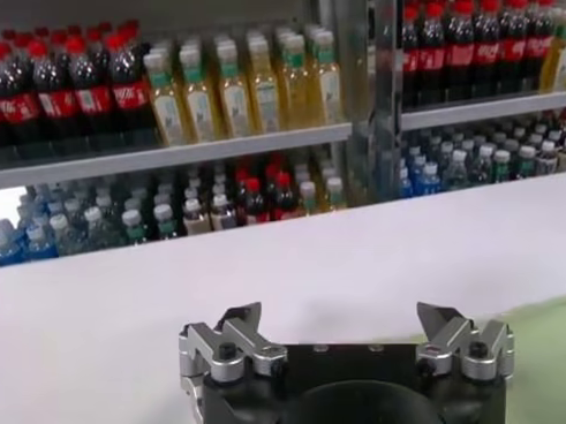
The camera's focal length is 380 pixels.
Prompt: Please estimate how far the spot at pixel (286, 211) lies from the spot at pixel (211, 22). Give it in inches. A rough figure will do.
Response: 23

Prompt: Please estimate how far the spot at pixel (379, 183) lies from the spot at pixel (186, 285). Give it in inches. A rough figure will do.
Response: 25

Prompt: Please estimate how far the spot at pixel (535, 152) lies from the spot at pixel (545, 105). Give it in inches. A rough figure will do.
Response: 5

